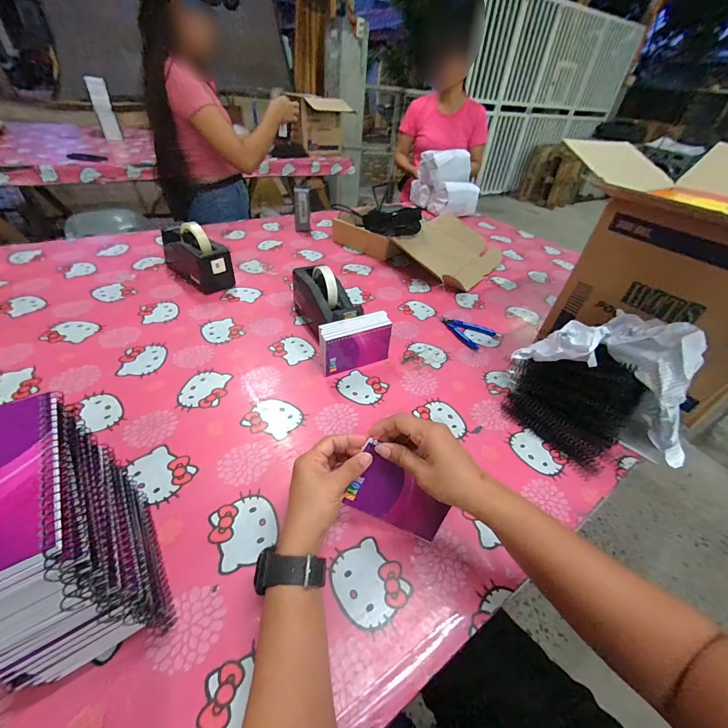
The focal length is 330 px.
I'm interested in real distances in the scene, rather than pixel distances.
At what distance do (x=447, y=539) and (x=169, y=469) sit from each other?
0.365 metres

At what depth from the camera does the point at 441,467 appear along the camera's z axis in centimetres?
31.2

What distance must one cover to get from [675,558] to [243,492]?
5.397 feet

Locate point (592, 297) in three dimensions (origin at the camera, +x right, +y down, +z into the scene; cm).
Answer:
(43.1, -12.6, 62.5)

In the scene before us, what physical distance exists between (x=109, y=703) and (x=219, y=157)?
4.275ft

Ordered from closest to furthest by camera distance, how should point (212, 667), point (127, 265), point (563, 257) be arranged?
point (212, 667)
point (127, 265)
point (563, 257)

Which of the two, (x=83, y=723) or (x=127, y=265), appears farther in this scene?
(x=127, y=265)

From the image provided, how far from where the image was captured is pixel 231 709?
0.280 meters

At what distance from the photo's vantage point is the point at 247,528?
15.30 inches

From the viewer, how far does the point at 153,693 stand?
0.922 feet

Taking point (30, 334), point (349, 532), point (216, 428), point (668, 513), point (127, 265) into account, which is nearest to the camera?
point (349, 532)

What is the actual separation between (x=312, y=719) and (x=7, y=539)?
23.2 cm

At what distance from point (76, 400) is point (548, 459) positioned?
0.717 m

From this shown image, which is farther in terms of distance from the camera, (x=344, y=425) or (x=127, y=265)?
(x=127, y=265)

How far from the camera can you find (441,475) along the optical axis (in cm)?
31.1

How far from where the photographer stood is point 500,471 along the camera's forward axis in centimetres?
47.9

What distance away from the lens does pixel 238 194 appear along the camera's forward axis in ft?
4.144

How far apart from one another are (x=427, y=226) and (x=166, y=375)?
0.859 metres

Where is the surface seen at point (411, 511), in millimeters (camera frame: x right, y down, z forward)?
(54, 168, 378)

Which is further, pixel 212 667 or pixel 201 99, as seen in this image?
pixel 201 99

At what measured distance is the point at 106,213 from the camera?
5.741 feet

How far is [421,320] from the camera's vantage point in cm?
75.4

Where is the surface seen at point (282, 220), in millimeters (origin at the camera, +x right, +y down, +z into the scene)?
(-284, -501, 1158)
